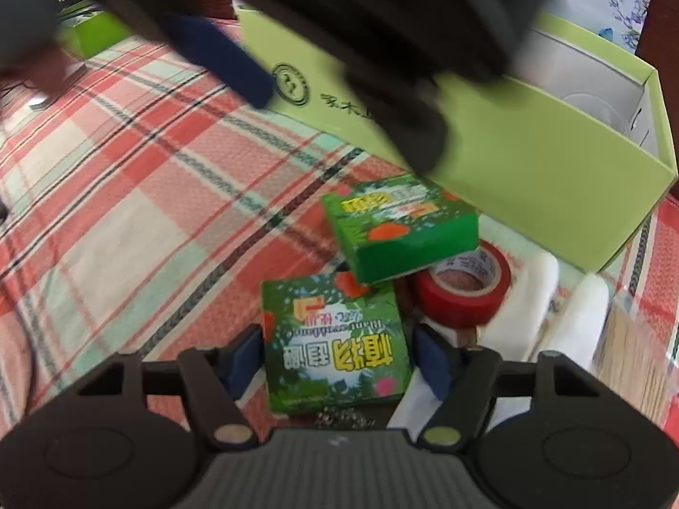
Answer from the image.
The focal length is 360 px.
[request] Relative to the green snack packet @ (334, 340), how far left/right, up/down and forward/back is the red tape roll @ (449, 306), using the camera's directions? In inches, please. No need to be exact.
[reply] right: 2 / up: 0 / forward: 1
[request] I need the red tape roll at the plaid cloth @ (154, 198). Do I move it left or right in the picture?
[reply] left
[request] Is the measured width of the green snack packet below 0.94in?
[reply] No.
